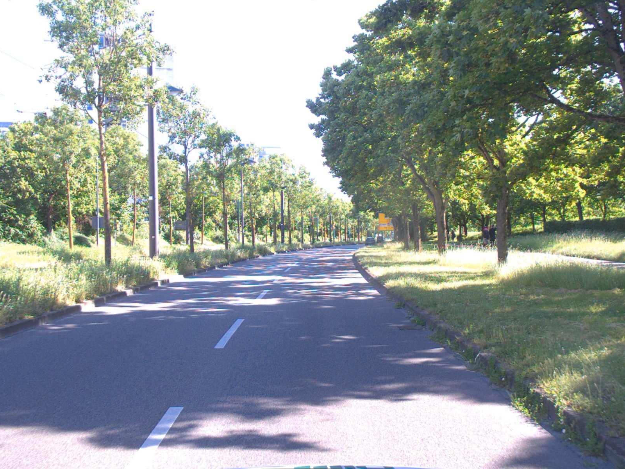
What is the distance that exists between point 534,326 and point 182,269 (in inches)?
649

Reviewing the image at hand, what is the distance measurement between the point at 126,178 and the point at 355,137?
2571cm

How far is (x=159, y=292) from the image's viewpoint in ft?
55.2

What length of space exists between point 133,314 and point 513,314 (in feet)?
22.8

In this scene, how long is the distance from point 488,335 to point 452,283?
8134 mm

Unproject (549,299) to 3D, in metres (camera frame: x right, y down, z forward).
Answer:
(4.35, 1.15, 11.63)

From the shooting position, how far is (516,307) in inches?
425

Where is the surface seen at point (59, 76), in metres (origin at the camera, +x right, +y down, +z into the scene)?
(-6.61, -3.93, 16.46)

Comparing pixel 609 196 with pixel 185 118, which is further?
pixel 185 118

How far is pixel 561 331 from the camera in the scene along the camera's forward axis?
820 cm

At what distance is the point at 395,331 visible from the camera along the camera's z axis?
1018cm

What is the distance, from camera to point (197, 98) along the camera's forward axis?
28070mm

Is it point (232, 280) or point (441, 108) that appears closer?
point (441, 108)

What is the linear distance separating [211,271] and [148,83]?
370 inches

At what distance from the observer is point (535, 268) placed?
50.2ft

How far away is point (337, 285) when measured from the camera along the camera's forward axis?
19.2m

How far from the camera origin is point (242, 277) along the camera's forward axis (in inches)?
888

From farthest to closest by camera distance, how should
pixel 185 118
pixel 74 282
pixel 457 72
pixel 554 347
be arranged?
pixel 185 118 → pixel 74 282 → pixel 457 72 → pixel 554 347

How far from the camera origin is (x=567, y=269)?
15365 millimetres

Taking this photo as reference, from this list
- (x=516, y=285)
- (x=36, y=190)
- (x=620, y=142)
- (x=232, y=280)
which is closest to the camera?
(x=620, y=142)

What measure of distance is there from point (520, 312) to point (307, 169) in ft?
193

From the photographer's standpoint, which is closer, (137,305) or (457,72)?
(457,72)

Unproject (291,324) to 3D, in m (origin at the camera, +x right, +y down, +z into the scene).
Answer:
(-0.37, 1.48, 10.91)
